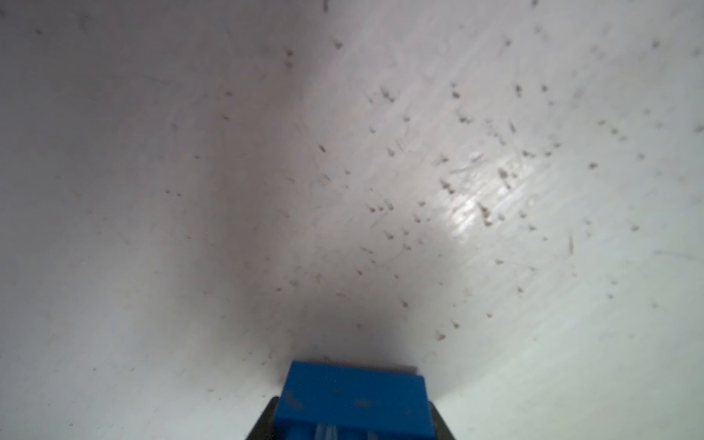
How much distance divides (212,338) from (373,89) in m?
0.10

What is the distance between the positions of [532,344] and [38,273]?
0.18m

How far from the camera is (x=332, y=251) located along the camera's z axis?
0.289ft

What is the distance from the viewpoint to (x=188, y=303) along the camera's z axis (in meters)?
0.10

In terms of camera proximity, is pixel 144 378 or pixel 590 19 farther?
pixel 144 378

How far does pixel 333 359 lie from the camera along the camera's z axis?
10.3cm

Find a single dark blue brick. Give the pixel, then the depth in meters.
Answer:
(352, 404), 0.082 meters

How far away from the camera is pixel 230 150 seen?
8.0 centimetres

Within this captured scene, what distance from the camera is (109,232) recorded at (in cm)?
9.3

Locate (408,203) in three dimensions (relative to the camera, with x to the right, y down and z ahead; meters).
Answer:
(0.017, -0.005, 0.081)

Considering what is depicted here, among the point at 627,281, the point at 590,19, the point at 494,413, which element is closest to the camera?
the point at 590,19

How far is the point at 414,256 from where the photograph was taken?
0.283 feet

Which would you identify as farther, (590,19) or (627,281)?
(627,281)

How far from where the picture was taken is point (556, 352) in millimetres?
93

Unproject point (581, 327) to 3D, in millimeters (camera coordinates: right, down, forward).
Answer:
(77, 33, 89)

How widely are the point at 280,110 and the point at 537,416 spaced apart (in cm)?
13.8

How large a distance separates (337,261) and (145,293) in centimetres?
7.5

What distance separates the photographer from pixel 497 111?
2.78 inches
